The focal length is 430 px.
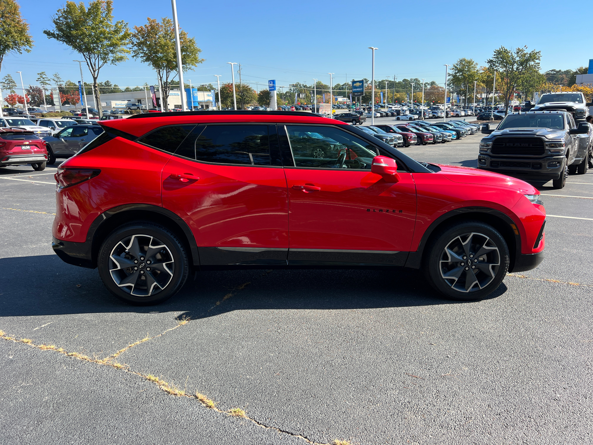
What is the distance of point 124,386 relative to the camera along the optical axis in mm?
2779

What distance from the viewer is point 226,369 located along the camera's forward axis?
9.75ft

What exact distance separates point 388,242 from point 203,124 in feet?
6.59

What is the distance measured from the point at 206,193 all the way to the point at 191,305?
3.60 ft

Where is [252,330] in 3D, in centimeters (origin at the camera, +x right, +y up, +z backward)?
(-37, -89, -355)

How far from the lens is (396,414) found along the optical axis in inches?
98.6

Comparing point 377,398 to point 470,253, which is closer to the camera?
point 377,398

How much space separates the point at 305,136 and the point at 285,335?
177 centimetres

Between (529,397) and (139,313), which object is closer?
(529,397)

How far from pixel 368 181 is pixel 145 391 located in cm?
239

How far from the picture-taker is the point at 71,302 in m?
4.12

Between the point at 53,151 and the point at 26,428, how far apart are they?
1856cm

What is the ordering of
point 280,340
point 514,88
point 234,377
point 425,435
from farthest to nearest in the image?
point 514,88 → point 280,340 → point 234,377 → point 425,435

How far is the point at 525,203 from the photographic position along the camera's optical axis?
3975mm

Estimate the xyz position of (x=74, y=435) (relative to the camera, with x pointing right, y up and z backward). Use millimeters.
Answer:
(-1222, -1171, -2361)

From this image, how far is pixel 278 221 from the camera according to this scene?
12.6 feet

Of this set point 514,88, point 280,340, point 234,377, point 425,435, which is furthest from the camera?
point 514,88

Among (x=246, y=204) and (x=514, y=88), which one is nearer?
(x=246, y=204)

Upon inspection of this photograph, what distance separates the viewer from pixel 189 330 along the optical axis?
140 inches

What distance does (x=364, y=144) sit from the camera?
3936 millimetres

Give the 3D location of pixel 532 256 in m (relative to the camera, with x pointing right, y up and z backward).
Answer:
(2.23, -0.32, -4.04)

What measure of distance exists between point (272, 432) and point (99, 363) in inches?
57.6

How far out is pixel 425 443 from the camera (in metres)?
2.28
